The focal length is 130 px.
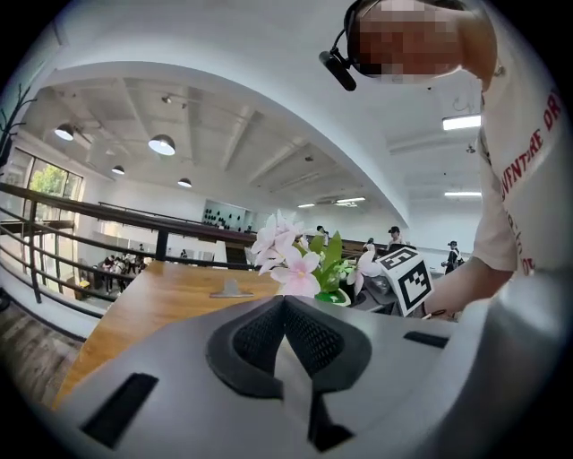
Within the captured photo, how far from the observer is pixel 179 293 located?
37.7 centimetres

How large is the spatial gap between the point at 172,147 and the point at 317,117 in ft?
7.660

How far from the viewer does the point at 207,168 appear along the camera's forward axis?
5.171 m

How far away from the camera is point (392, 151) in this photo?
239.9 cm

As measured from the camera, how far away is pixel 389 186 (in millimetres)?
2401

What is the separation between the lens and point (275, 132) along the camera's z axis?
3102mm

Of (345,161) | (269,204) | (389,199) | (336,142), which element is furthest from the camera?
(269,204)

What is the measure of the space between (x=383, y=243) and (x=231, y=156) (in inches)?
258.53

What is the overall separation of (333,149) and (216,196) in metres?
5.529

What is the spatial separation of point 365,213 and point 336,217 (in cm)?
126.7

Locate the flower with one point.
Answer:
(296, 261)

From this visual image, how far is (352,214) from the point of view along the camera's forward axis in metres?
5.360

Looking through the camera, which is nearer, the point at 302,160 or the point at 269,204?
the point at 302,160

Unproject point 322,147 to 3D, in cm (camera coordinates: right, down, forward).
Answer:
(44.4, -96.3, 140.1)

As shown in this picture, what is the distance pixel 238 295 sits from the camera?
0.485 m

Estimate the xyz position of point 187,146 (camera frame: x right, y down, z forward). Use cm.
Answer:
(-331.8, -286.7, 361.5)

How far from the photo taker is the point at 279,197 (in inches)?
250.91

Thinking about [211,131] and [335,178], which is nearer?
[211,131]
